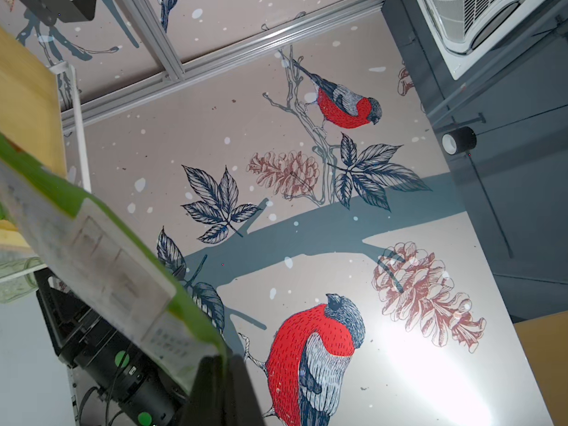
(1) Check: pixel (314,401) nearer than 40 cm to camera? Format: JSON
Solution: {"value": false}
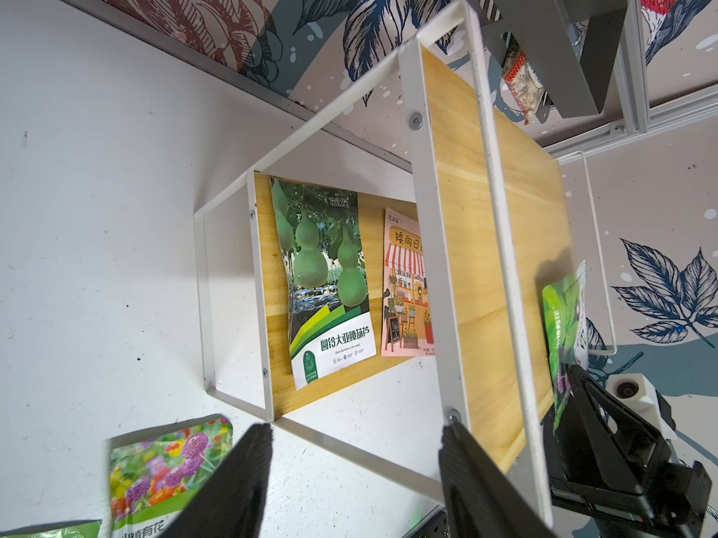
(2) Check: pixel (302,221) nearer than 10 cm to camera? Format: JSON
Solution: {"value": false}
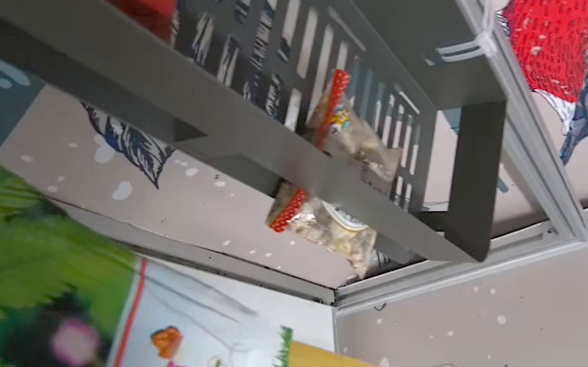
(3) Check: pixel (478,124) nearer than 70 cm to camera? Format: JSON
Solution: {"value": true}
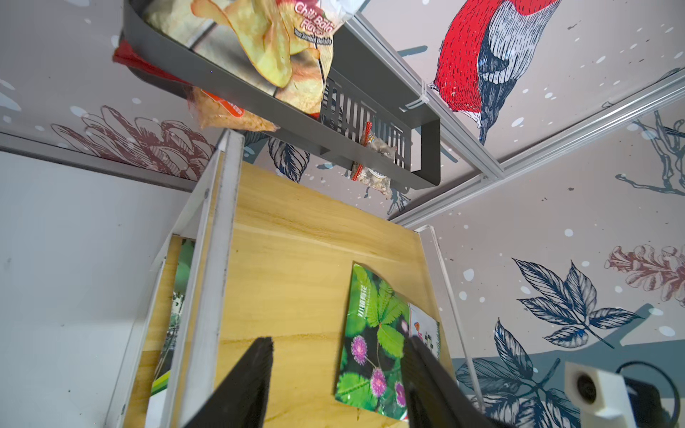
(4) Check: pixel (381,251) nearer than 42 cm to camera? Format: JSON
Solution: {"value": true}
